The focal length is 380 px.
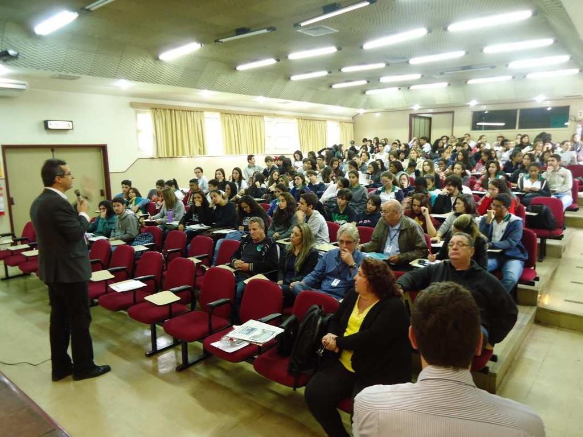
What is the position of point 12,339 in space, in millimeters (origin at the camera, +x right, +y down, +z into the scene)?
(-2731, 1191, 3758)

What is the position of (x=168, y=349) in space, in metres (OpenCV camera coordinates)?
(-1.13, 1.21, 3.53)

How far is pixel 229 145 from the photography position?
38.4 ft

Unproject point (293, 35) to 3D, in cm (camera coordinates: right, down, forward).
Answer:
(4, -341, 715)

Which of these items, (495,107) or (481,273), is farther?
(495,107)

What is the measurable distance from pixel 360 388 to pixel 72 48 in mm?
7234

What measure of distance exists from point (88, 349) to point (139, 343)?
66cm

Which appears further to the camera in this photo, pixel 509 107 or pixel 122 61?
pixel 509 107

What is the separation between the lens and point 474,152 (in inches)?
430

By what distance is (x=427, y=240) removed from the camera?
3.95 meters

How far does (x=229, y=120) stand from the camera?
1168 centimetres

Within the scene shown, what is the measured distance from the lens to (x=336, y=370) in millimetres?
2293

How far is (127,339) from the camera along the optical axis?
147 inches

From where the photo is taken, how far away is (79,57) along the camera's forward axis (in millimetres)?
6770

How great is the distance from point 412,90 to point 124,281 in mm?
12847

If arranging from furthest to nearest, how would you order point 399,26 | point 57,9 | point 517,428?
point 399,26
point 57,9
point 517,428

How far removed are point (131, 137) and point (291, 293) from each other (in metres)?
7.60

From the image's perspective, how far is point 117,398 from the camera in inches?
110

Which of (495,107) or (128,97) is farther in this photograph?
(495,107)

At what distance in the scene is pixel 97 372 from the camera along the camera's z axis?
3080 millimetres

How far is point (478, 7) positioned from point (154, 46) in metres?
5.76

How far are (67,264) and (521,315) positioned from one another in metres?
3.89

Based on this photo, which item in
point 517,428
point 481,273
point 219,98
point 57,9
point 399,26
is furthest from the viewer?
point 219,98
